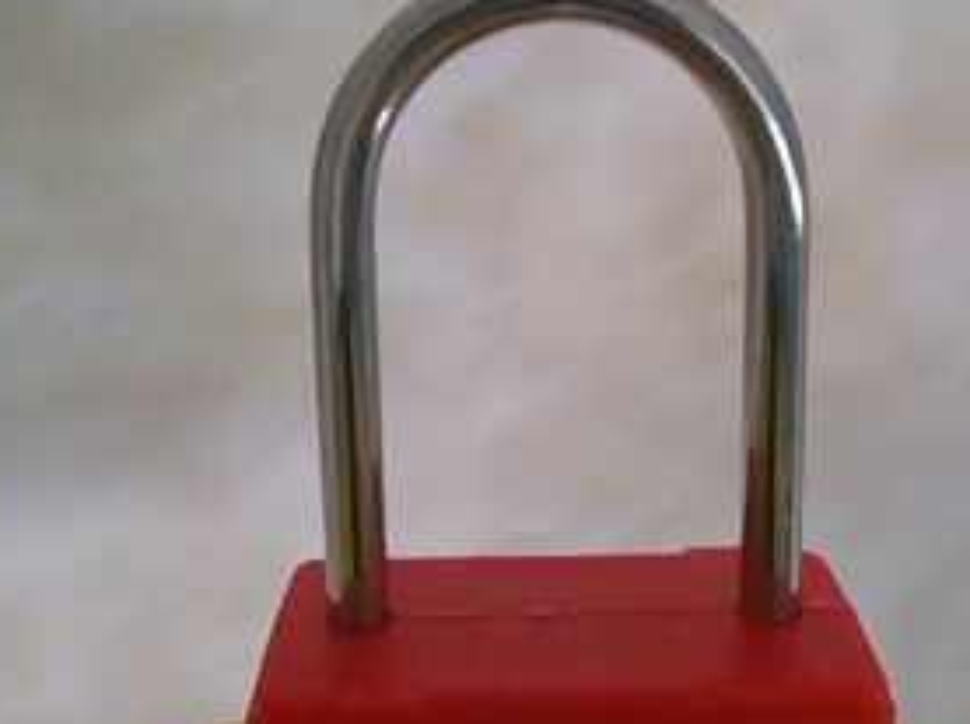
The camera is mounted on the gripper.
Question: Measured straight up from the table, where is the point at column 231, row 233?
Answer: Its height is 0mm.

